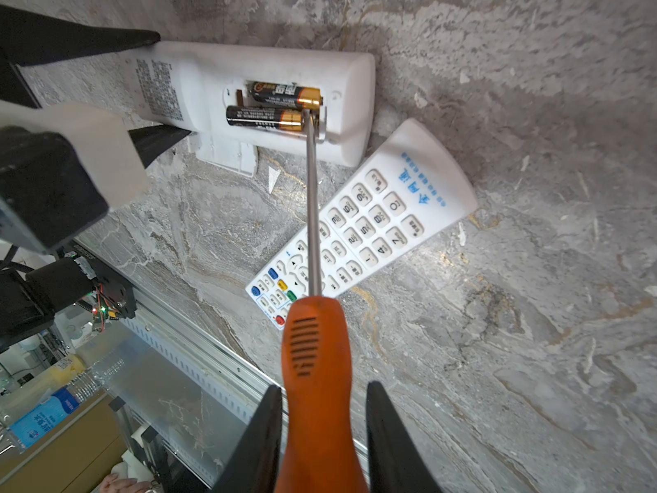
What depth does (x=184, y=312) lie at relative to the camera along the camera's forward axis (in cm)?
34.0

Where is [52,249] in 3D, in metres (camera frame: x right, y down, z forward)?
(-0.093, 0.001, 0.090)

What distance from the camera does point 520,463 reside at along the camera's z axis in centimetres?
20.2

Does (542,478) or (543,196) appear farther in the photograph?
(542,478)

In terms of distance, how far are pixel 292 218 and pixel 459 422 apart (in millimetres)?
190

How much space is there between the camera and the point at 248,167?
195mm

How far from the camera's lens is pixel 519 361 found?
0.555ft

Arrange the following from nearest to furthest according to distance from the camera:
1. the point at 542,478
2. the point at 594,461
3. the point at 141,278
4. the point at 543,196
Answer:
the point at 543,196, the point at 594,461, the point at 542,478, the point at 141,278

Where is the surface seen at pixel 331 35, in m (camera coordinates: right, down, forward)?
(0.001, -0.101, 0.138)

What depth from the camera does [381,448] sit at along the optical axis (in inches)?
2.72

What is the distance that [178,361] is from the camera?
41.0 cm

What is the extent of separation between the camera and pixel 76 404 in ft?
2.112

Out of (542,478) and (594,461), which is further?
(542,478)

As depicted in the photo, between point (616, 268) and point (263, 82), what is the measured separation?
7.45 inches

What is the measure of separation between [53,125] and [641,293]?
24.2 centimetres

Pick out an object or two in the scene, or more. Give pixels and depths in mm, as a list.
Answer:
- batteries (264, 118): 145 mm
- orange-handled screwdriver (315, 362): 84 mm

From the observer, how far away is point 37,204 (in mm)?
82
